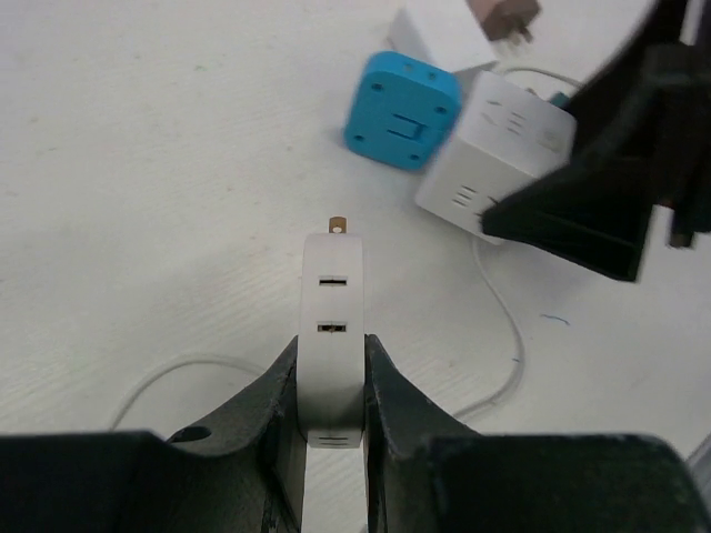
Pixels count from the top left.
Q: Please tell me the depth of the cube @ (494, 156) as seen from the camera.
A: The camera is 0.206 m from the cube @ (494, 156).
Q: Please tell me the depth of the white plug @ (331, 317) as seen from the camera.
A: The camera is 0.108 m from the white plug @ (331, 317).
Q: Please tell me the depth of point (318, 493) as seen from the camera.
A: The camera is 0.220 m from point (318, 493).
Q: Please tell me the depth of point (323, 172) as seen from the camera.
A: The camera is 0.263 m from point (323, 172).
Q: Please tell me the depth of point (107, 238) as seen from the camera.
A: The camera is 0.216 m from point (107, 238).
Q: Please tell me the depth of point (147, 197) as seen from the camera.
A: The camera is 0.227 m from point (147, 197).
